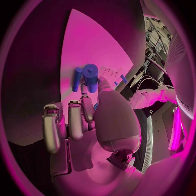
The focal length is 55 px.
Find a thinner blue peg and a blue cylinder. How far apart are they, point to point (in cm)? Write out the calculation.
Thinner blue peg: pixel (77, 79), depth: about 10.8 cm
Blue cylinder: pixel (90, 77), depth: about 11.3 cm
Gap across the image: about 2.8 cm
Depth gap = 11.3 - 10.8 = 0.5 cm
Straight-line distance = sqrt(gap across the image^2 + depth gap^2) = sqrt(2.8^2 + 0.5^2) = 2.8 cm
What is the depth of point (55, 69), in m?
0.079
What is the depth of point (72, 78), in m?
0.116
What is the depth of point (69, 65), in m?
0.090
